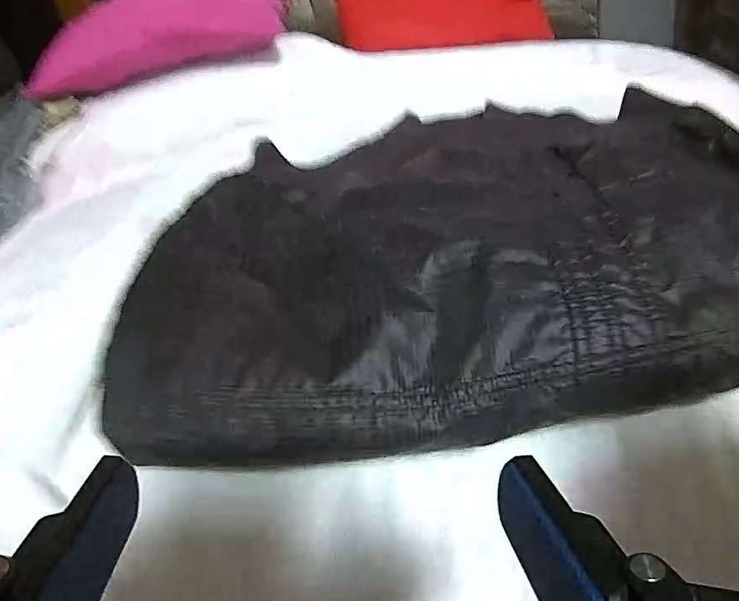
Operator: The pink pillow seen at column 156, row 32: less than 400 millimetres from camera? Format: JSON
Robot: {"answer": false}
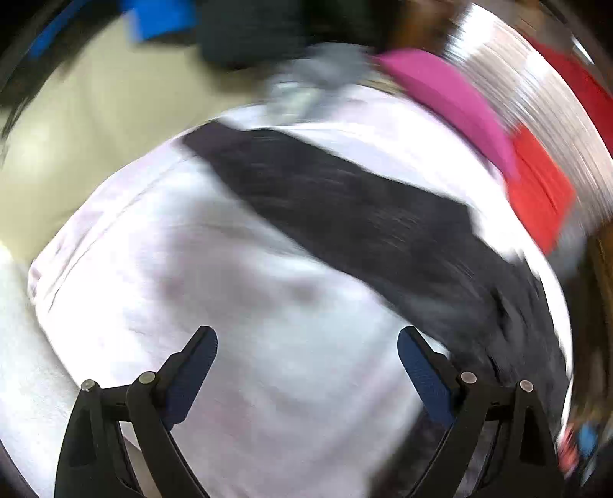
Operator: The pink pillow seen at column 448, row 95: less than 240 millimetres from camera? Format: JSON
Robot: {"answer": false}
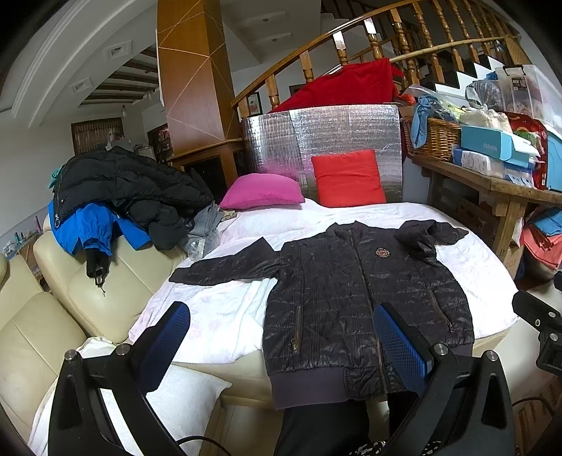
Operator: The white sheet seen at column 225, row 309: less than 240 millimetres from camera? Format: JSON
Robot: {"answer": false}
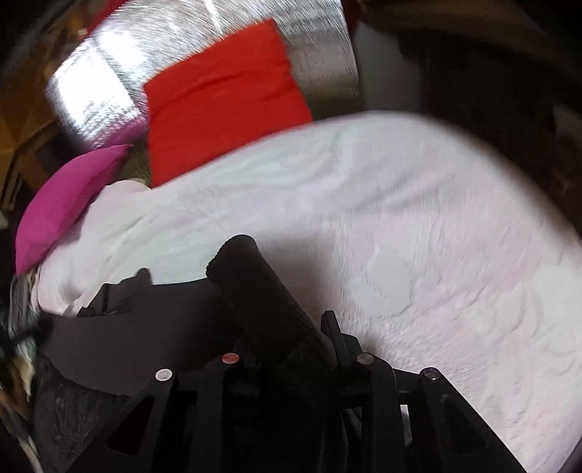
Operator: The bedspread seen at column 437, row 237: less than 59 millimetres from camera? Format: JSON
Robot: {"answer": false}
